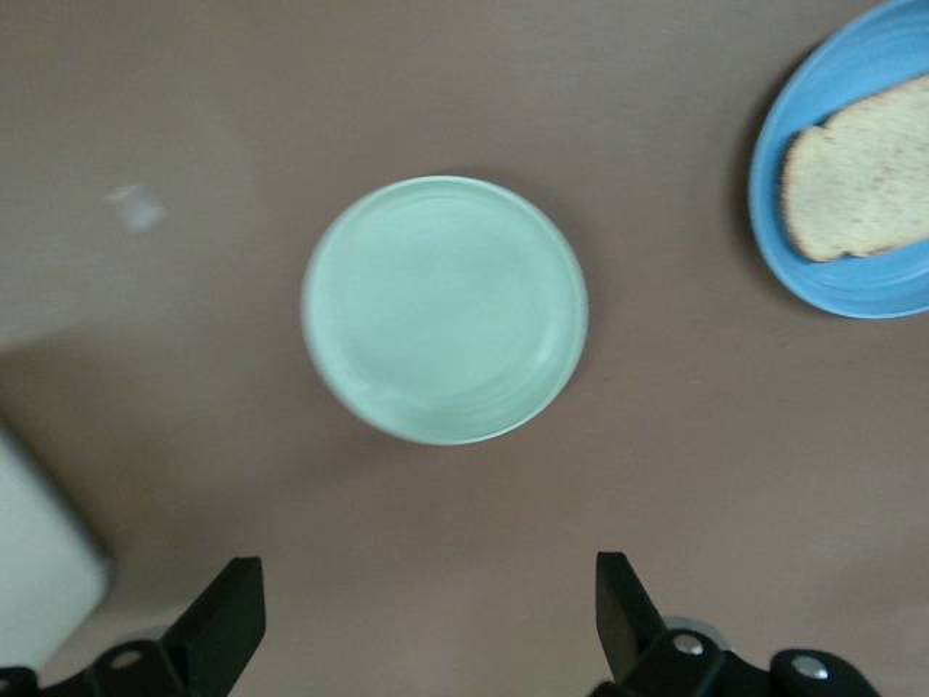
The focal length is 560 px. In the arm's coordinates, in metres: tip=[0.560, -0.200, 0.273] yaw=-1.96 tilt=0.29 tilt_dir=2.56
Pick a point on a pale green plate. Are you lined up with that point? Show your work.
Pale green plate: at (446, 308)
Going straight down, the gripper lands at: (474, 306)
Error right in the picture ~ -0.022 m
Error up in the picture ~ -0.002 m
Picture right, in the arm's axes = (cos(yaw), sin(yaw)) = (cos(-1.96), sin(-1.96)) = (-0.379, -0.925)
Picture up, in the arm's axes = (-sin(yaw), cos(yaw)) = (0.925, -0.379)
Move = error right * picture right + error up * picture up = -0.022 * (-0.379, -0.925) + (-0.002) * (0.925, -0.379) = (0.006, 0.021) m
New position = tip + move = (0.560, -0.200) + (0.006, 0.021) = (0.566, -0.179) m
Length of the move = sqrt(0.006**2 + 0.021**2) = 0.022 m
Lined up (within 0.02 m)? 0.022 >= 0.02, so no
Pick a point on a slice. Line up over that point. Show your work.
Slice: at (864, 190)
Going straight down, the gripper lands at: (474, 306)
Error right in the picture ~ 0.257 m
Error up in the picture ~ 0.079 m
Picture right, in the arm's axes = (cos(yaw), sin(yaw)) = (cos(-1.96), sin(-1.96)) = (-0.379, -0.925)
Picture up, in the arm's axes = (-sin(yaw), cos(yaw)) = (0.925, -0.379)
Move = error right * picture right + error up * picture up = 0.257 * (-0.379, -0.925) + 0.079 * (0.925, -0.379) = (-0.024, -0.268) m
New position = tip + move = (0.560, -0.200) + (-0.024, -0.268) = (0.536, -0.468) m
Length of the move = sqrt((-0.024)**2 + (-0.268)**2) = 0.269 m
Lined up to begin with (within 0.02 m)? 0.269 >= 0.02, so no
